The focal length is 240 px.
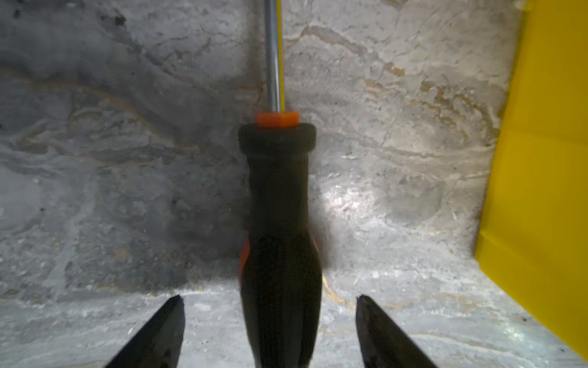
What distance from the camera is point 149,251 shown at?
9.8cm

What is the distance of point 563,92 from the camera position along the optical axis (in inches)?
3.22

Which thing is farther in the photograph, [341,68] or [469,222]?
[469,222]

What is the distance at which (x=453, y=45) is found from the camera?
3.57 inches

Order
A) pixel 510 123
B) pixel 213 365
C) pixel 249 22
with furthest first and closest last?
pixel 213 365
pixel 510 123
pixel 249 22

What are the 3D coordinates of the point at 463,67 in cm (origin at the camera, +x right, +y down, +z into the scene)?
(6.2, -4.0, 9.4)

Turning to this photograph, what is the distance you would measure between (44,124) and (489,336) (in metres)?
0.23

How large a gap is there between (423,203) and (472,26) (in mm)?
64

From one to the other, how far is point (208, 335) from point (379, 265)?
0.286 feet

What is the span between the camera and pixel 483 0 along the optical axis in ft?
0.29

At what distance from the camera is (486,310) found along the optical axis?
0.460 ft

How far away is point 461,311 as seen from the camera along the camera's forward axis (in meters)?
0.14

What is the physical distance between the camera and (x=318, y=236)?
10.8 cm

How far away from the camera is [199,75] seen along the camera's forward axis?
0.261 ft

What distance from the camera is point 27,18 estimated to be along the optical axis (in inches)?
2.60

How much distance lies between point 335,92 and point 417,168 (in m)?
0.05

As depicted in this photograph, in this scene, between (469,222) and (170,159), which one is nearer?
(170,159)

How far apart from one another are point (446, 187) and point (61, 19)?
151mm

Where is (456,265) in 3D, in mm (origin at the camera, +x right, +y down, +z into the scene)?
(77, 36, 126)

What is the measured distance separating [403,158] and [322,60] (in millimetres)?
49

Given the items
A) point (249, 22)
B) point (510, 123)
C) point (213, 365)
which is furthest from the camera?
point (213, 365)

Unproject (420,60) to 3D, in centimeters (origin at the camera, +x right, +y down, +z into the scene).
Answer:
(4.5, -4.2, 9.0)
